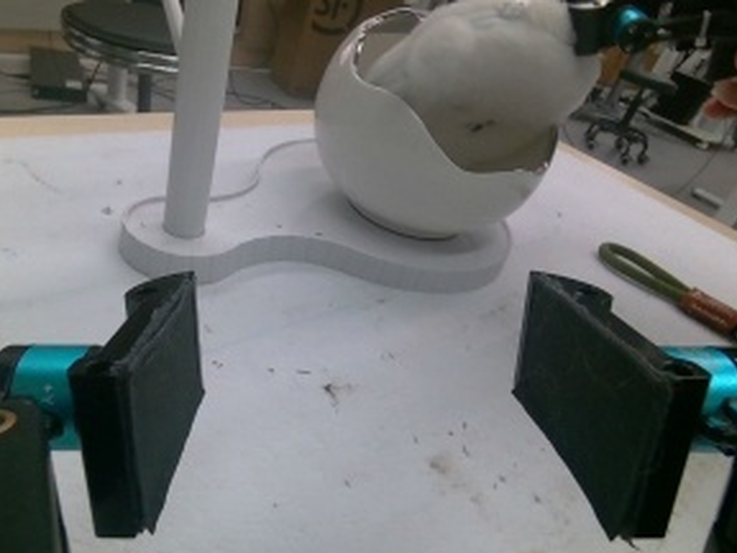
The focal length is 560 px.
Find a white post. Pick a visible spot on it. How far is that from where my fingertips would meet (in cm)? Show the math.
Where the fingertips would meet: pixel (359, 344), depth ≈ 11.4 cm
White post: pixel (193, 90), depth ≈ 22.8 cm
Ahead = object depth - fingertip depth = 22.8 - 11.4 = 11.4 cm
Right of the fingertips ≈ -5.9 cm
Down from the fingertips ≈ -9.6 cm
Straight-line distance = √(ahead² + right² + down²) = √(11.4² + (-5.9)² + (-9.6)²) = 16.0 cm
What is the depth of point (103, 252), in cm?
26.3
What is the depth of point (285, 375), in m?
0.228
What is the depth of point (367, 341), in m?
0.259
